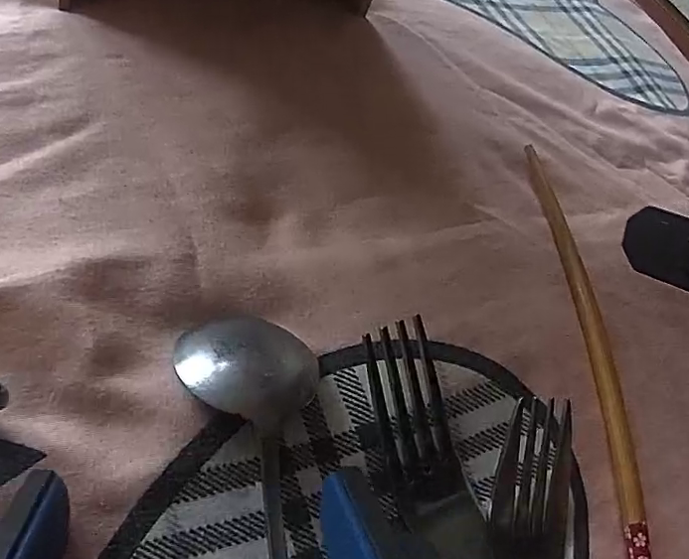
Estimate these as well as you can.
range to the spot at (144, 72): 19 cm
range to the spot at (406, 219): 19 cm
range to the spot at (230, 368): 14 cm
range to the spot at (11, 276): 13 cm
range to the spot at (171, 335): 14 cm
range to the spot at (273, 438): 14 cm
